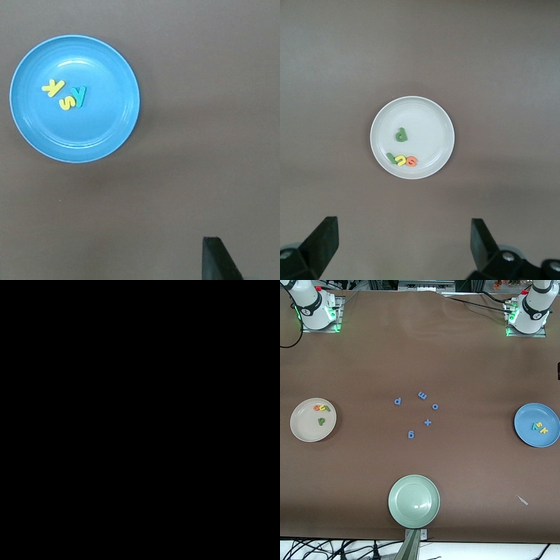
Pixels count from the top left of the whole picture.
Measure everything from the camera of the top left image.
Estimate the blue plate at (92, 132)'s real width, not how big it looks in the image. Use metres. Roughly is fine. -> 0.20
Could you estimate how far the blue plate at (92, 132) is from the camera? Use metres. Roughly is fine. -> 0.56
